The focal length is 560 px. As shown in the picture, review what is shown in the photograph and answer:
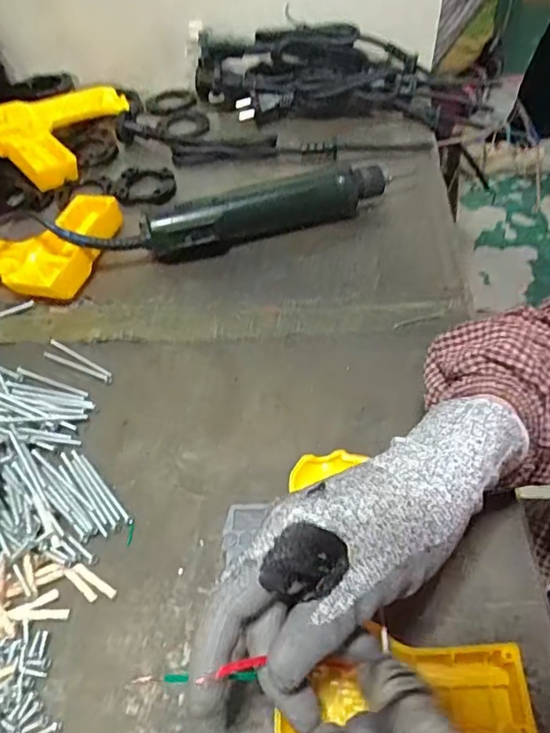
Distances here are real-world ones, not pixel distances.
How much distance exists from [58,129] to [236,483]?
1.521ft

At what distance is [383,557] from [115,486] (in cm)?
20.3

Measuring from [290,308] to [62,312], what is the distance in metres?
0.187

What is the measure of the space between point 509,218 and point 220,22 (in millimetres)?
1110

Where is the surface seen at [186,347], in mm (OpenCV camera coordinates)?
(-68, -14, 433)

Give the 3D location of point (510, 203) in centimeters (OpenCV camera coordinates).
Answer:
(68.3, -47.1, 165.5)

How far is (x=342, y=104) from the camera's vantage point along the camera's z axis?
610 mm

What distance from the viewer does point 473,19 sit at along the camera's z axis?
1.021 metres

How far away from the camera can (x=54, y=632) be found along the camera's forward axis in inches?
12.08

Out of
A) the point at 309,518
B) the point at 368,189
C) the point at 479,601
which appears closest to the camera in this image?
the point at 309,518

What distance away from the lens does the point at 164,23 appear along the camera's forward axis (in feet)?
2.097

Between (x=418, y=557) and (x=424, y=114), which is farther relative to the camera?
(x=424, y=114)

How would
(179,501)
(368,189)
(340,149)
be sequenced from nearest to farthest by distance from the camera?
(179,501), (368,189), (340,149)

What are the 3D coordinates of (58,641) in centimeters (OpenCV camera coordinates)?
(-12.0, 15.3, 30.4)

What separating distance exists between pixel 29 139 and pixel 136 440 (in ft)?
1.284

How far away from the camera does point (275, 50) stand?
0.612m

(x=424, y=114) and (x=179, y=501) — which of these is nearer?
(x=179, y=501)

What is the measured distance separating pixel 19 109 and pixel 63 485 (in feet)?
1.461

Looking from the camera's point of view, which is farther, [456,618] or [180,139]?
[180,139]

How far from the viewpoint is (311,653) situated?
0.219 metres

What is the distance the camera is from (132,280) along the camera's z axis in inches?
19.01

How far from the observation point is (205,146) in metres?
0.577

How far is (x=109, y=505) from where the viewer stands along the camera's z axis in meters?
0.352
